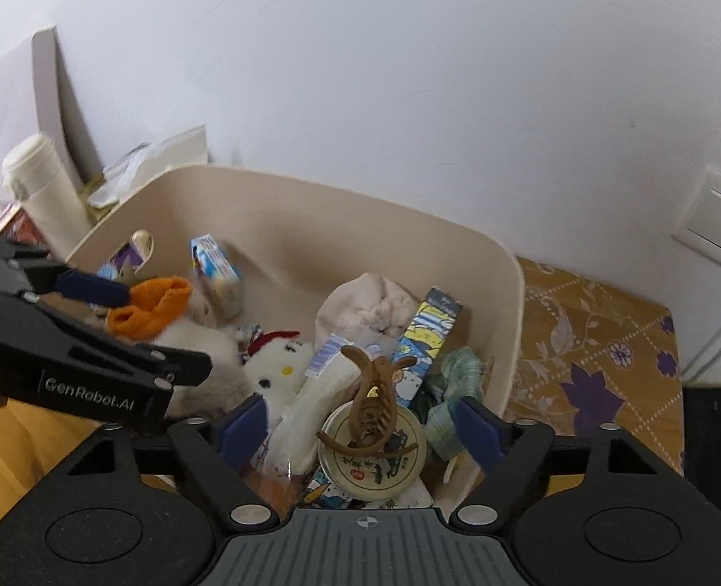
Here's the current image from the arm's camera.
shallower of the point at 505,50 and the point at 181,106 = the point at 505,50
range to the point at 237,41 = 31 centimetres
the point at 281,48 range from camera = 30 centimetres
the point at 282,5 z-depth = 27 centimetres
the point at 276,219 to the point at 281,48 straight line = 17 centimetres
